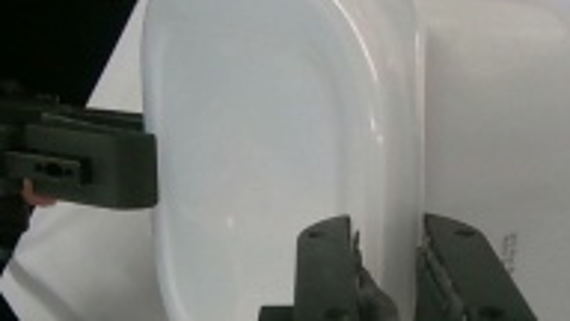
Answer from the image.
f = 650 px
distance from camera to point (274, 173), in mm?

166

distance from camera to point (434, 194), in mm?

125

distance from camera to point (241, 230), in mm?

178

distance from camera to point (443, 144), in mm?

123

